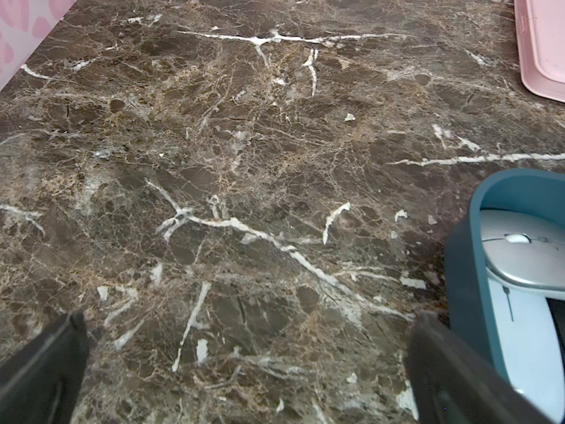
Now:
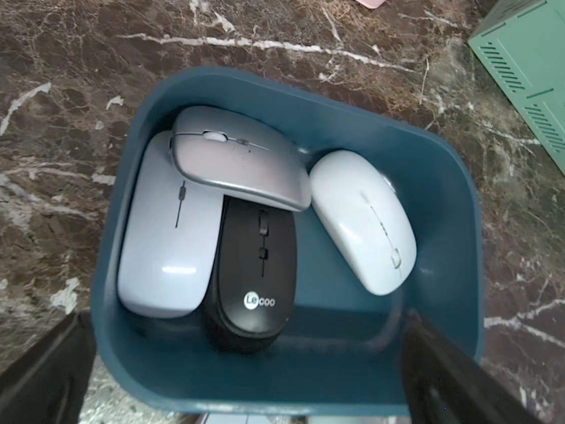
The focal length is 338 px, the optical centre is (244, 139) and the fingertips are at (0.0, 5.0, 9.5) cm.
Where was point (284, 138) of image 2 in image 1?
out of view
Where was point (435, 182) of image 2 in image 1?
out of view
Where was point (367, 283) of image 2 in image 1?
out of view
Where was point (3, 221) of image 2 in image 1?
[341, 317]
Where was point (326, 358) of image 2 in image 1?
out of view
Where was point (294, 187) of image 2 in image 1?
out of view
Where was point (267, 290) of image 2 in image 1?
out of view
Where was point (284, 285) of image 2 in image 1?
out of view
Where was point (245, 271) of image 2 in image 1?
out of view
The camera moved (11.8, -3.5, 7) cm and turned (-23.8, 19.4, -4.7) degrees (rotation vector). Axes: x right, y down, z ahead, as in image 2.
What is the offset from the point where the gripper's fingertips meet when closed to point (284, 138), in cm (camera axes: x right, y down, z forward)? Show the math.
Match in image 1: out of view, so can't triangulate
Depth ≈ 25.1 cm
Right of the camera = (x − centre x) × depth ÷ focal length = (284 − 244) × 25.1 ÷ 338 = 3.0 cm
Down from the camera = (y − centre y) × depth ÷ focal length = (138 − 139) × 25.1 ÷ 338 = -0.1 cm
From the fingertips = (right, down, depth) − fingertips = (3.0, -0.1, 25.1) − (0.0, 5.0, 9.5) = (3.0, -5.1, 15.6) cm
Is that point where the fingertips would close? no
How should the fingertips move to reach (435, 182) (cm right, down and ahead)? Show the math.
Match in image 1: out of view, so can't triangulate
Depth ≈ 26.5 cm
Right of the camera ≈ 15.0 cm
Down from the camera ≈ 3.2 cm
From the fingertips = (right, down, depth) − fingertips = (15.0, 3.2, 26.5) − (0.0, 5.0, 9.5) = (15.0, -1.8, 17.0) cm
Is that point where the fingertips would close? no
